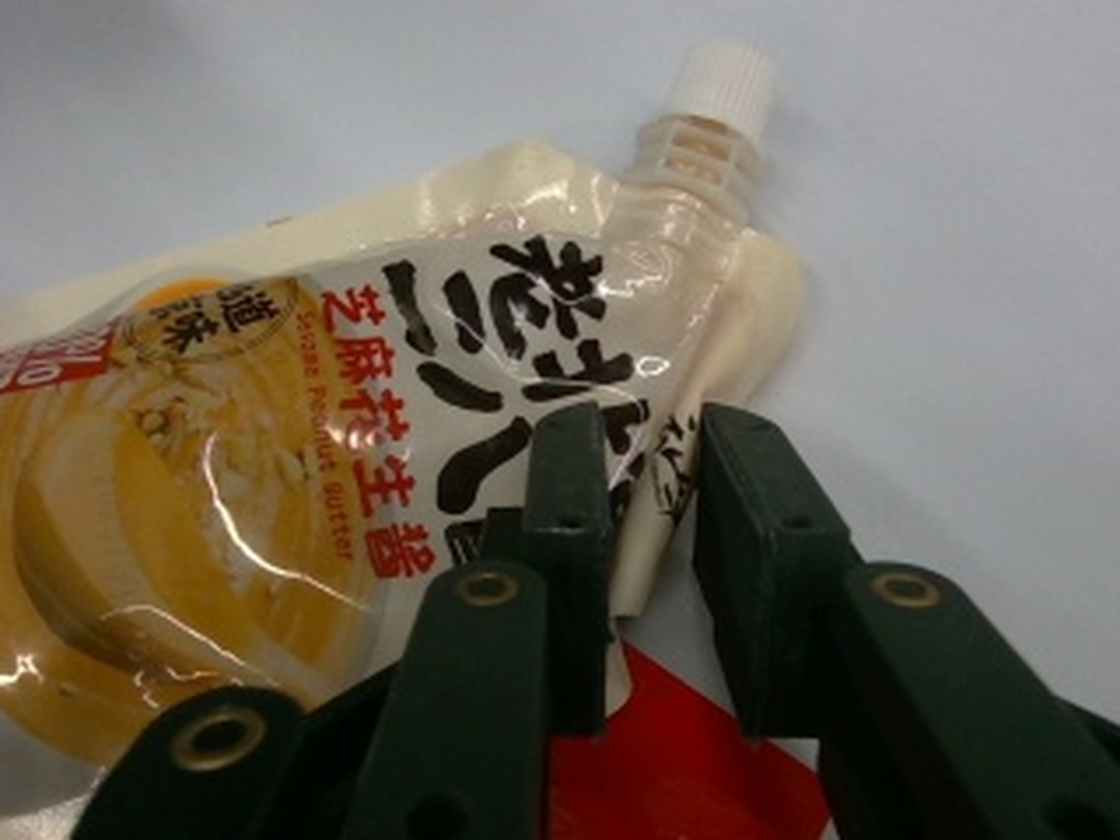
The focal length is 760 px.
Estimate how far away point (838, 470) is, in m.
0.116
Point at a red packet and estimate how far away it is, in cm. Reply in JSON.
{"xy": [666, 750], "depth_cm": 8.7}
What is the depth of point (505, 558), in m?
0.079
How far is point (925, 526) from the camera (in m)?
0.112
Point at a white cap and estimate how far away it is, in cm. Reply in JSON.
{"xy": [719, 82], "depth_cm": 12.5}
